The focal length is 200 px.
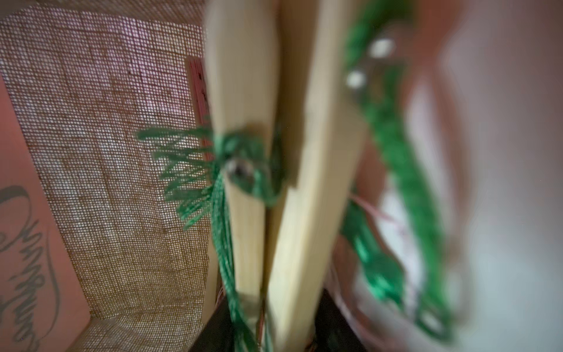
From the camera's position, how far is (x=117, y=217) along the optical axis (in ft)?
0.82

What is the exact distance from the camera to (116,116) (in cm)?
22.4

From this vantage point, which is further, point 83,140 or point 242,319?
point 83,140

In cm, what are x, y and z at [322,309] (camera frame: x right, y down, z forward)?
(1.8, 4.6, 7.8)

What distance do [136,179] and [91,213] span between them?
74mm

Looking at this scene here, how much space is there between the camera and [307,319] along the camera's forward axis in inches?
2.94

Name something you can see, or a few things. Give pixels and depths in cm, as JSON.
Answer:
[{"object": "jute wall", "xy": [106, 182], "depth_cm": 24.1}]

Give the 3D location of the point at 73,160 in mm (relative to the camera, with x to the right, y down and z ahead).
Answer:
(-240, -25, 232)

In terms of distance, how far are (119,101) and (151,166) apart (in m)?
0.07

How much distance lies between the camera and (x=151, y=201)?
0.818ft

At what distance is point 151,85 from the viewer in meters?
0.22

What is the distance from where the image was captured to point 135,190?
24.5cm

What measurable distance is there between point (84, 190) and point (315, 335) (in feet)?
0.99

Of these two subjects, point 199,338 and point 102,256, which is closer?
point 199,338

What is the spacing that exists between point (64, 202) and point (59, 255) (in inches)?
2.58

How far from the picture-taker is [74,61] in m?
0.21

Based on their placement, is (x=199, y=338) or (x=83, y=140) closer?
(x=199, y=338)

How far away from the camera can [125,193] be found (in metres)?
0.24
